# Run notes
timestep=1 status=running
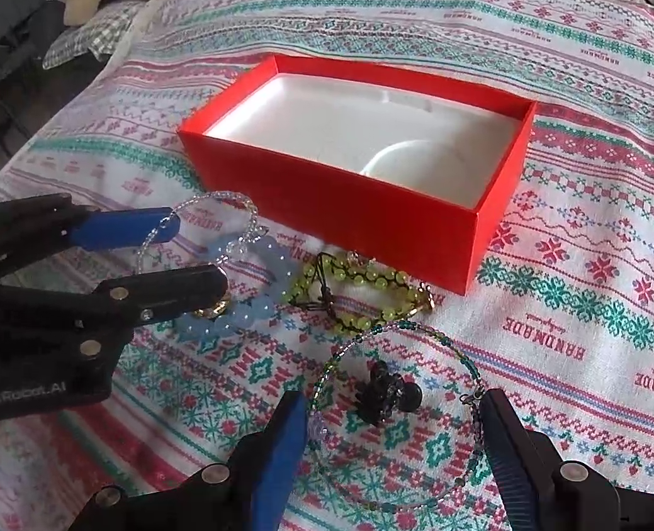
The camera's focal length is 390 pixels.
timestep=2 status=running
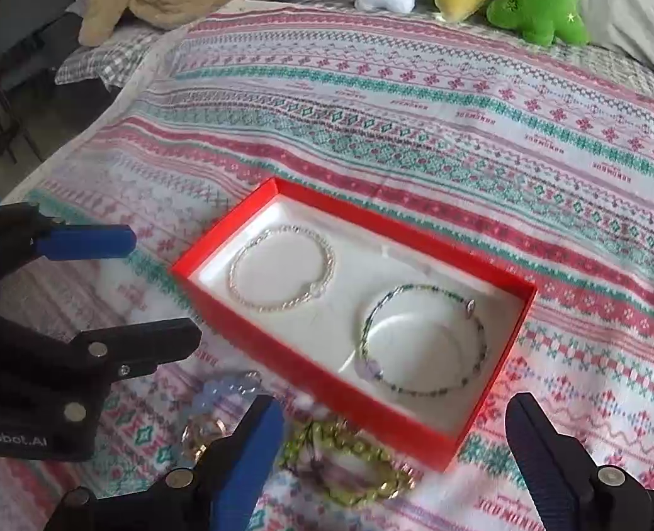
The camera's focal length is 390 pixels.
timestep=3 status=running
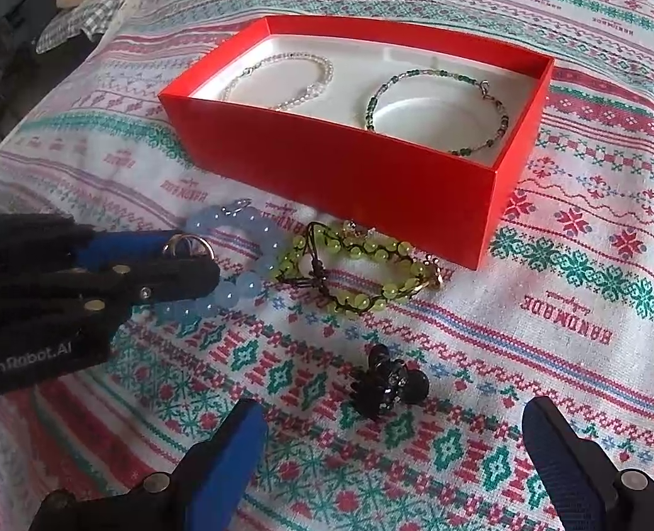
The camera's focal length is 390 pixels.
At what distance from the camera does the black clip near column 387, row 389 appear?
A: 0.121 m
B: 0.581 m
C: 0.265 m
A: 0.121 m
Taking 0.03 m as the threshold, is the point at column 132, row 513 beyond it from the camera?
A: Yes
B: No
A: Yes
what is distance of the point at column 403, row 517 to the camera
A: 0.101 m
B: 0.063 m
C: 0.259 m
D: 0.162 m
A: 0.101 m
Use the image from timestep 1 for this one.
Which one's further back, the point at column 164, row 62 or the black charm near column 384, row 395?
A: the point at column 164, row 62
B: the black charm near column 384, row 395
A: the point at column 164, row 62
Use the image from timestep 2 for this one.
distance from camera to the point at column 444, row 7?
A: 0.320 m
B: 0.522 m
B: 0.522 m
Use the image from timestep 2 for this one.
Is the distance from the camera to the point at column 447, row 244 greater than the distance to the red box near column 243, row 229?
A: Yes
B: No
B: No
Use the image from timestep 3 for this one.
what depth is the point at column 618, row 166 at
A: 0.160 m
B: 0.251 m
A: 0.160 m
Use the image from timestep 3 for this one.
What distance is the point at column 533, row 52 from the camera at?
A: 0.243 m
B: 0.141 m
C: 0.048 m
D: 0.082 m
B: 0.141 m
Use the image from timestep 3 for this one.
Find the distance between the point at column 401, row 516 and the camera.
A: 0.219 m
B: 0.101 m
B: 0.101 m
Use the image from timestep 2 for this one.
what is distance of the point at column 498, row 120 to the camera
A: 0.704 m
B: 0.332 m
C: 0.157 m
B: 0.332 m
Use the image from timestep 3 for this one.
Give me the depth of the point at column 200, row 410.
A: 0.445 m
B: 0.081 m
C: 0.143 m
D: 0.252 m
C: 0.143 m
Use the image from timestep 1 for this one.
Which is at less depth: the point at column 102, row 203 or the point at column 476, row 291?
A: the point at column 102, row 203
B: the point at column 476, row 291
B: the point at column 476, row 291
